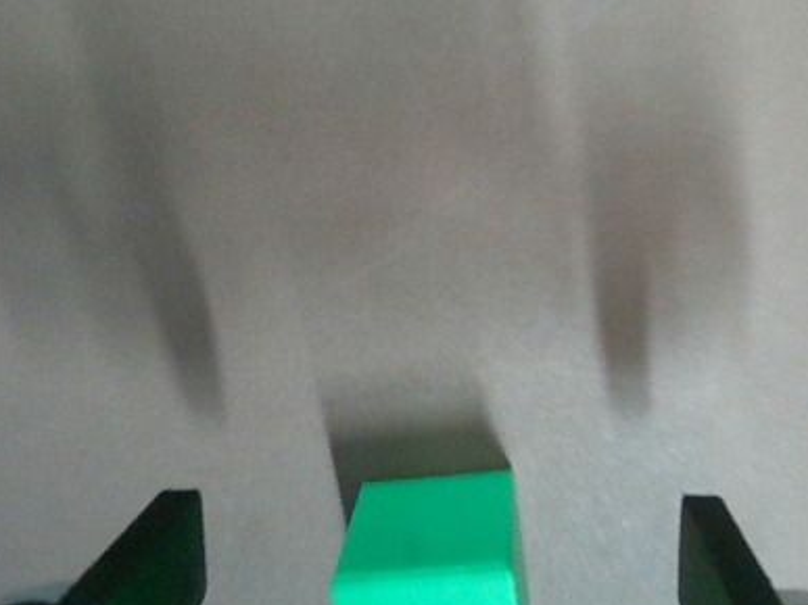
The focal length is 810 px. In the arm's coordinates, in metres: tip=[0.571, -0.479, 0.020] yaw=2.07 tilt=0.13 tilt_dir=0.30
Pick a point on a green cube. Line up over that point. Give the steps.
Green cube: at (431, 597)
Spot straight below the gripper: (444, 546)
Offset right in the image ≈ 0.000 m
Offset up in the image ≈ 0.006 m, after correcting for the viewing angle (in raw pixels, the point is below the landing spot)
Image right, in the arm's axes = (cos(yaw), sin(yaw)) = (cos(2.07), sin(2.07)) = (-0.479, 0.878)
Image up, in the arm's axes = (-sin(yaw), cos(yaw)) = (-0.878, -0.479)
Move = offset right × image right + offset up × image up = 0.000 × (-0.479, 0.878) + 0.006 × (-0.878, -0.479) = (-0.005, -0.003) m
Target = tip + move = (0.571, -0.479) + (-0.005, -0.003) = (0.566, -0.482) m
Length of the move = √((-0.005)² + (-0.003)²) = 0.006 m
Lined up before the move (within 0.02 m)? 0.006 < 0.02, so yes
